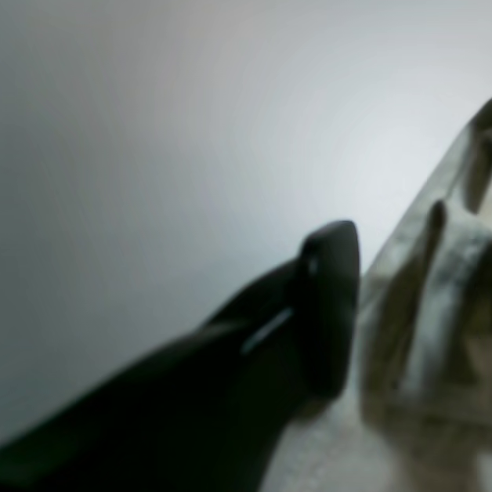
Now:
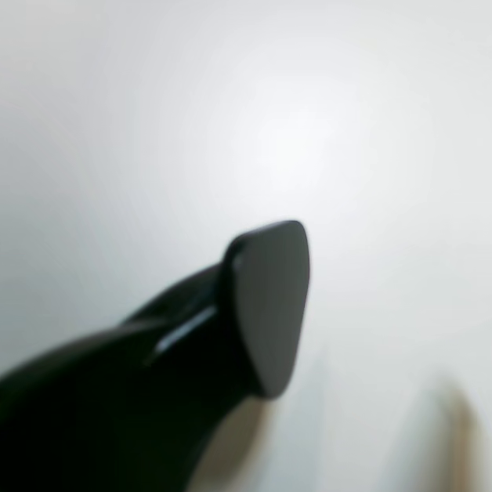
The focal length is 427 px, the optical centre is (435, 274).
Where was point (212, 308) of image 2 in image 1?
on the gripper
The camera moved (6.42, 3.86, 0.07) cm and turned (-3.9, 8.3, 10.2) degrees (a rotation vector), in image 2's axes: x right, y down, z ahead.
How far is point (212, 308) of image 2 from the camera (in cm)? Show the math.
Same point in image 1: it moves with the camera, so can't triangulate
Depth ~ 7.0 cm
